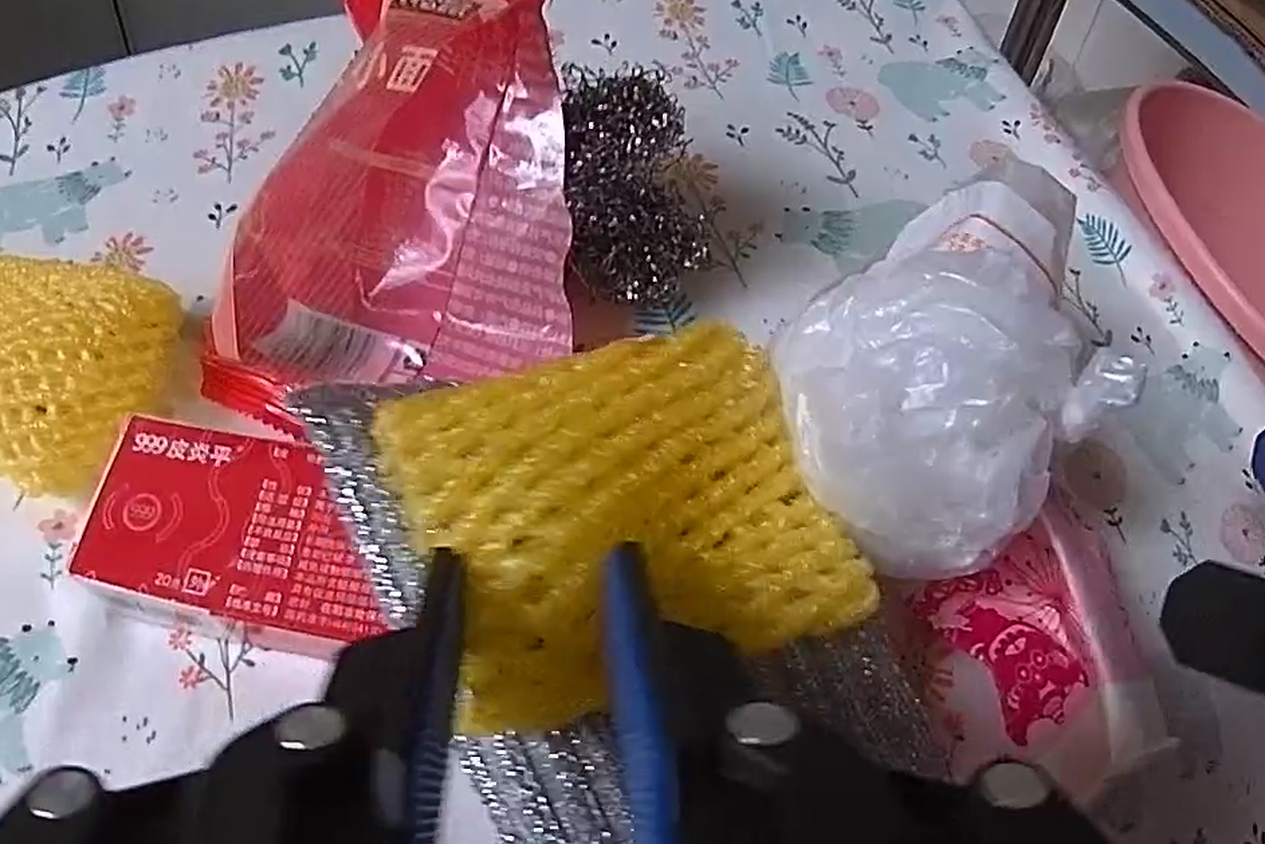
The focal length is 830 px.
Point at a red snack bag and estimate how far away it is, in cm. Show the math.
Pixel: (399, 244)
Opposite edges: (273, 170), (563, 192)
Apparent size = √((563 - 273)² + (192 - 170)²) = 291 px
Actual size ≈ 6.7 cm
Distance = focal length × actual size / apparent size = 830 × 6.7 / 291 = 19.1 cm
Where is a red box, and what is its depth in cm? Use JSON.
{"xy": [212, 522], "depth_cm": 15.3}
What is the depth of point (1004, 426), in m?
0.124
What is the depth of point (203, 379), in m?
0.202
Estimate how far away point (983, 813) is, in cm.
6.1
